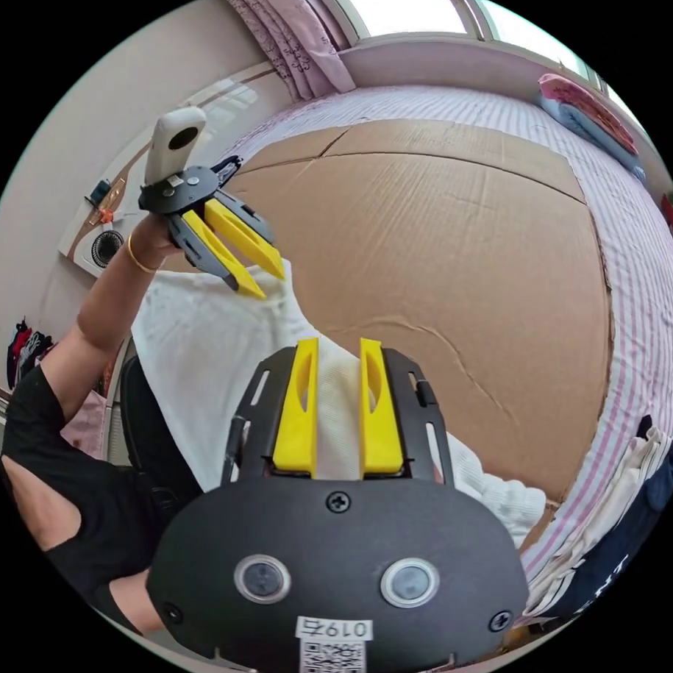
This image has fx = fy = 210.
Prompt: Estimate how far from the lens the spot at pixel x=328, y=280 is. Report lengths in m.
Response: Approx. 0.316 m

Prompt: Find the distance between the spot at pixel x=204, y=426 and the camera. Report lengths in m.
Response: Approx. 0.299 m

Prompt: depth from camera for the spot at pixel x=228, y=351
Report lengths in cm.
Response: Approx. 32.8 cm

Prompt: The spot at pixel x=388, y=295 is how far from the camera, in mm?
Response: Approx. 272 mm

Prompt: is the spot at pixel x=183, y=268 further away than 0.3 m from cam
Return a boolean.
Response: True

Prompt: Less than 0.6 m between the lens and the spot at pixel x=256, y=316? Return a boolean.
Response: True

